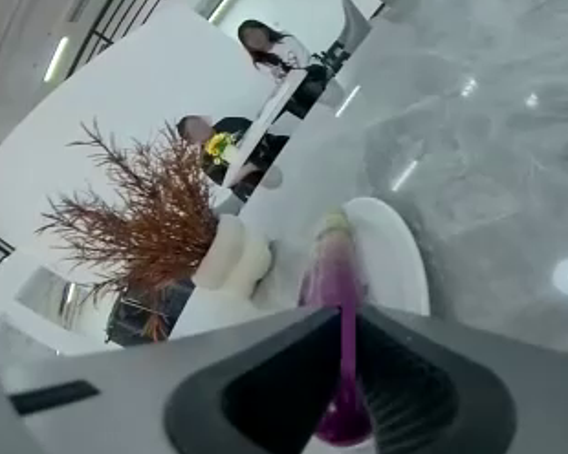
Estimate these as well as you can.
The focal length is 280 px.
Question: I want to know how far the spot at (180,90) is from the camera.
1: 5.449 m
2: 2.765 m
Answer: 2

Question: Now determine: the spot at (118,2) or the spot at (387,39), which is farther from the camera?
1: the spot at (387,39)
2: the spot at (118,2)
Answer: 2

Question: How much distance separates the camera from the spot at (453,127)?
1: 0.343 m
2: 0.180 m
Answer: 2

Question: If you measured straight from the spot at (118,2) to the spot at (387,39) with a ruler, what would you get?
1: 8.118 m
2: 2.411 m
3: 3.614 m
4: 5.416 m
Answer: 4

Question: Compute the depth of the spot at (561,19) in camera coordinates.
1: 0.190 m
2: 0.102 m
Answer: 2

Question: Who is nearer to the camera, the spot at (312,26) or the spot at (409,237)?
1: the spot at (312,26)
2: the spot at (409,237)
Answer: 2

